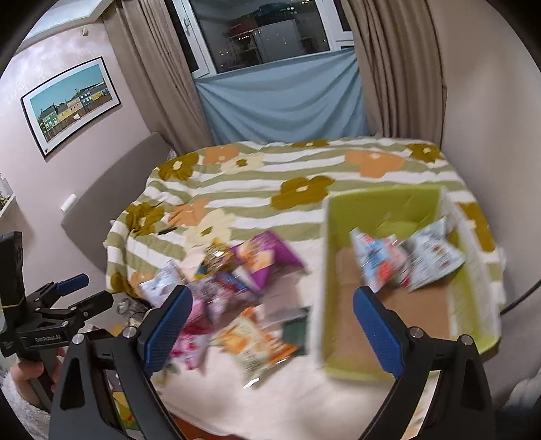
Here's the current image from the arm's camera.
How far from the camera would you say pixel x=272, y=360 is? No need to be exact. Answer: Looks like 286 mm.
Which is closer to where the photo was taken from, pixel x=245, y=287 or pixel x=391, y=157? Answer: Should be pixel x=245, y=287.
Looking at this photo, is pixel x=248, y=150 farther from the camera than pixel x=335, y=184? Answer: yes
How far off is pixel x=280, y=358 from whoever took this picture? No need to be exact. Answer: Pixel x=280, y=358 sits about 287 mm away.
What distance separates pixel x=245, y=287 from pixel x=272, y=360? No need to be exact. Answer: About 152 mm, straight-line.
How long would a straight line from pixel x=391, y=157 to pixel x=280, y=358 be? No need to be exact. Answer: About 968 mm, straight-line.
